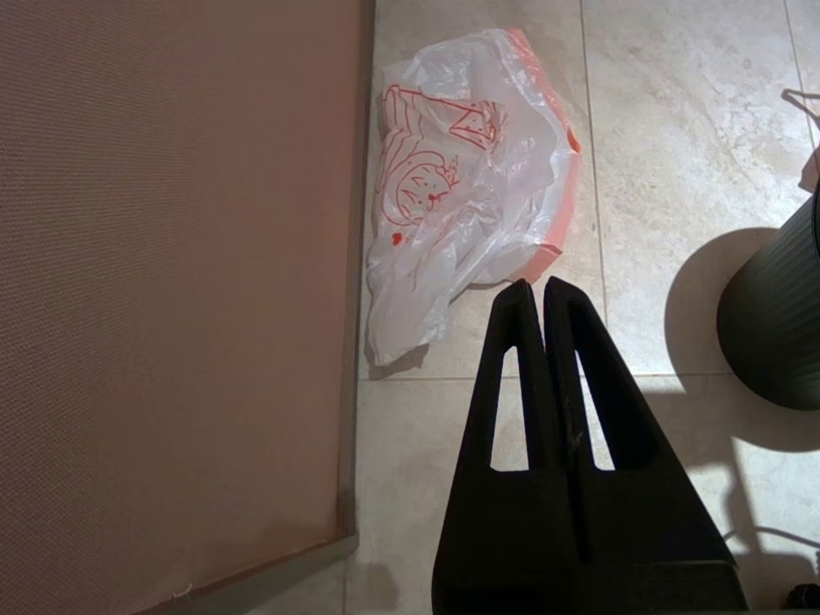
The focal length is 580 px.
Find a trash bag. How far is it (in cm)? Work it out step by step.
Position in the image: (481, 150)
Edges: (375, 191), (572, 208)
Size in pixels = sqrt((572 - 375)^2 + (208 - 191)^2) = 198 px
Physical size ≈ 23.9 cm
Depth = focal length * physical size / size in pixels = 580 * 23.9 / 198 = 70.0 cm
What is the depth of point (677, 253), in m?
0.730
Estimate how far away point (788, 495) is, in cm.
65.2
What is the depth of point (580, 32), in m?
0.820
